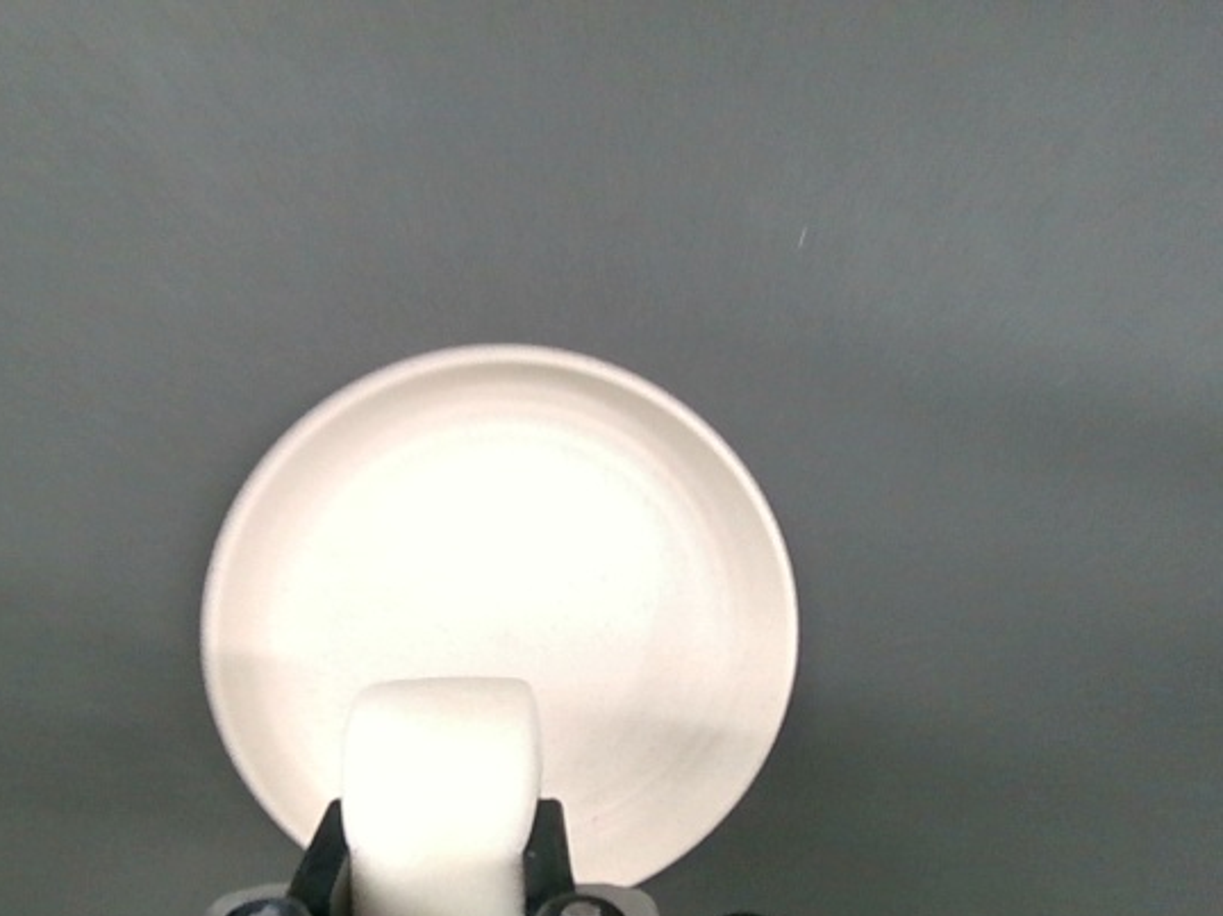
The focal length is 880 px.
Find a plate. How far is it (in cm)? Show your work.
Position in the image: (487, 510)
Opposite edges: (210, 566), (796, 646)
Apparent span = √((796 - 210)² + (646 - 566)²) = 591 px
Physical span ≈ 19.9 cm
Distance from the camera = focal length × physical span / apparent span = 880 × 19.9 / 591 = 29.6 cm
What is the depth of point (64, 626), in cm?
31.7
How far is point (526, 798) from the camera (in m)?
0.137
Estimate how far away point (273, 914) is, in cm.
12.0
